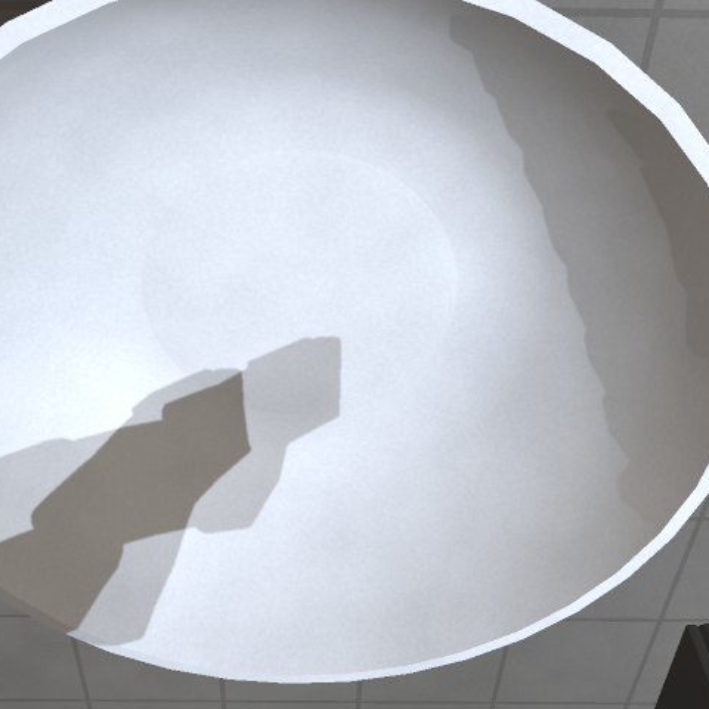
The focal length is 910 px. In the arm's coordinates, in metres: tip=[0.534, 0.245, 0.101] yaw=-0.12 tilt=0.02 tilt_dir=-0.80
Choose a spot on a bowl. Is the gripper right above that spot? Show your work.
Bowl: at (296, 325)
Going straight down, the gripper lands at: (303, 279)
Offset right in the image ≈ -0.002 m
Offset up in the image ≈ -0.012 m
Image right, in the arm's axes = (cos(yaw), sin(yaw)) = (cos(-0.12), sin(-0.12)) = (0.993, -0.120)
Image up, in the arm's axes = (-sin(yaw), cos(yaw)) = (0.120, 0.993)
Move = offset right × image right + offset up × image up = -0.002 × (0.993, -0.120) + (-0.012) × (0.120, 0.993) = (-0.003, -0.012) m
Goal = tip + move = (0.534, 0.245) + (-0.003, -0.012) = (0.531, 0.233) m
Length of the move = √((-0.003)² + (-0.012)²) = 0.012 m
Lined up (within 0.02 m)? 0.012 < 0.02, so yes
